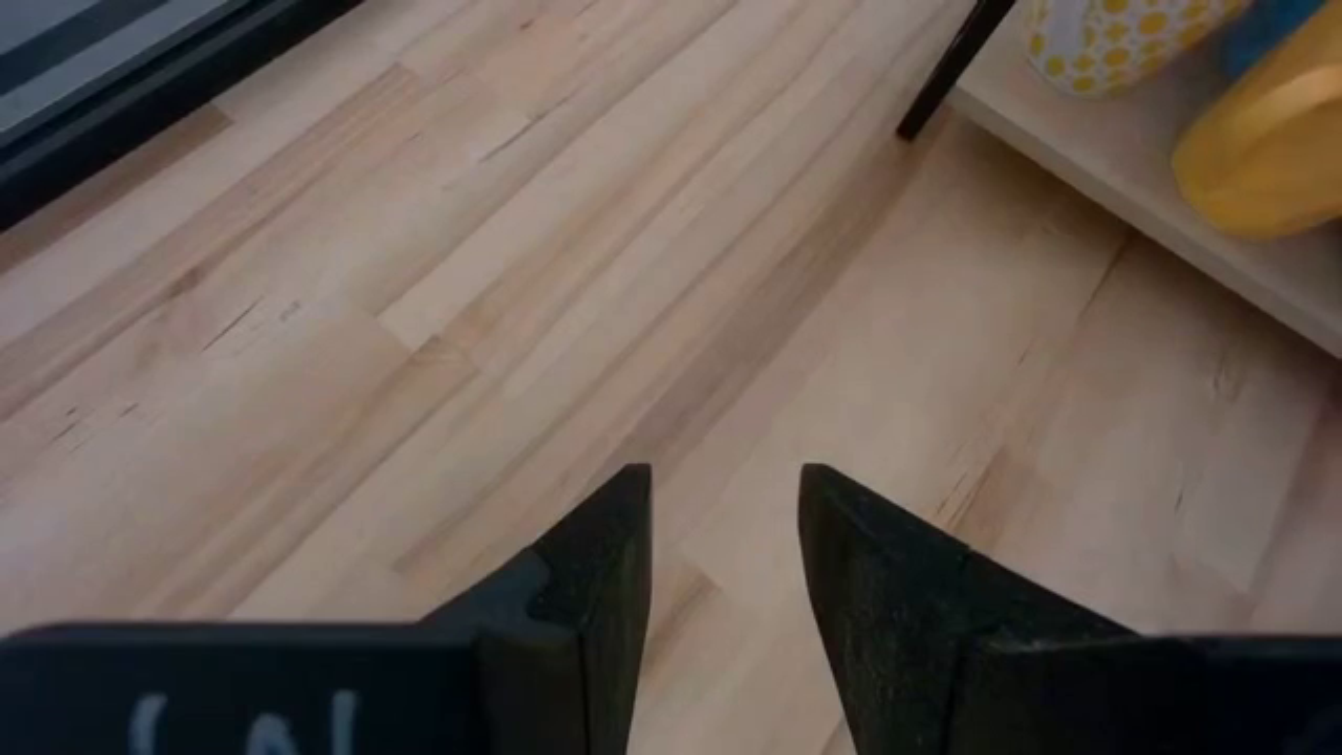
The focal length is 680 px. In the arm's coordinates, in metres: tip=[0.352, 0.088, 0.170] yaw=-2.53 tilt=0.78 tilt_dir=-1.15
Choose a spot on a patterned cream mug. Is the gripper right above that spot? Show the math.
Patterned cream mug: pixel (1101, 40)
Spot straight below the gripper: (619, 610)
Gap right in the image ≈ 0.204 m
Gap up in the image ≈ 0.245 m
Image right, in the arm's axes = (cos(yaw), sin(yaw)) = (cos(-2.53), sin(-2.53)) = (-0.819, -0.574)
Image up, in the arm's axes = (-sin(yaw), cos(yaw)) = (0.574, -0.819)
Move = gap right · image right + gap up · image up = 0.204 · (-0.819, -0.574) + 0.245 · (0.574, -0.819) = (-0.026, -0.318) m
Goal = tip + move = (0.352, 0.088) + (-0.026, -0.318) = (0.326, -0.230) m
Distance to move = √((-0.026)² + (-0.318)²) = 0.319 m
Lined up (within 0.02 m)? 0.319 ≥ 0.02, so no
